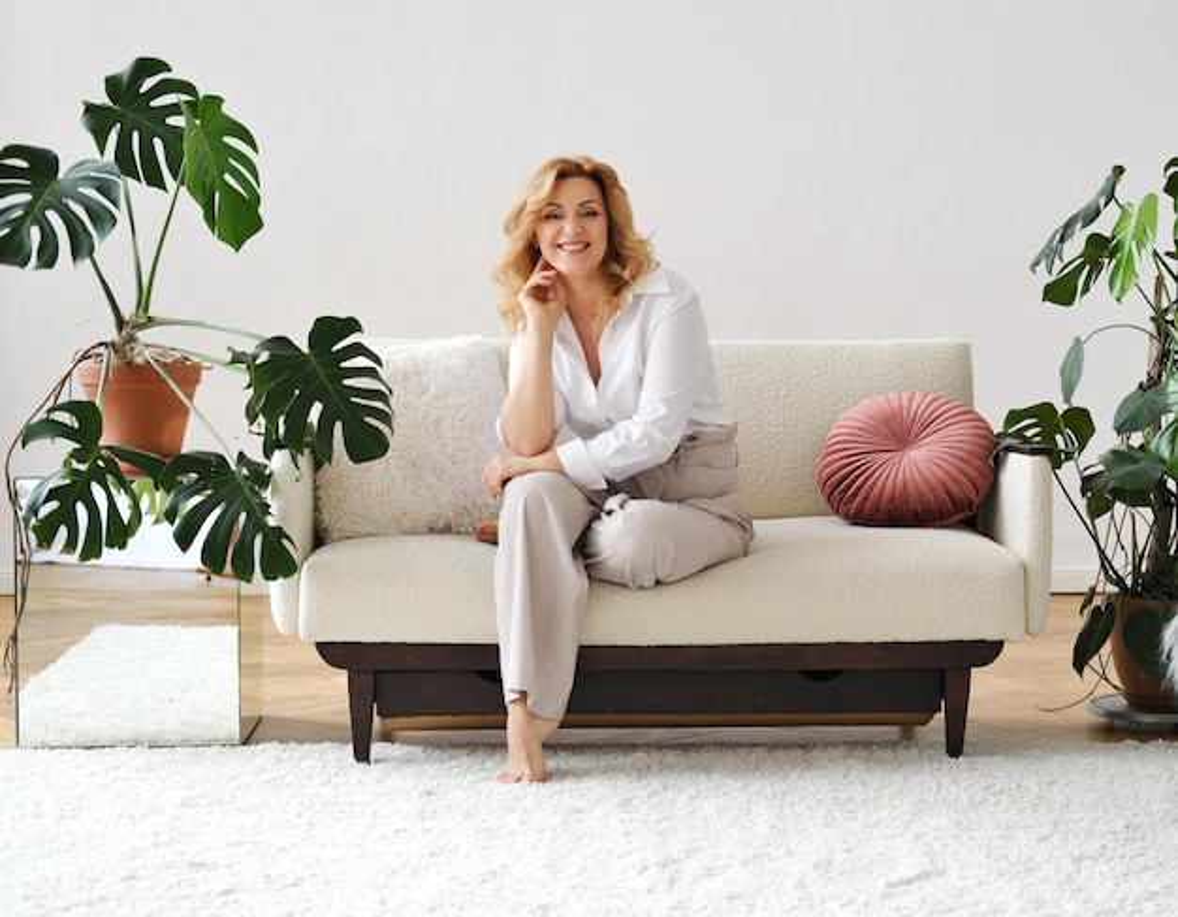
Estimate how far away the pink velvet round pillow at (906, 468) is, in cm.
320.7
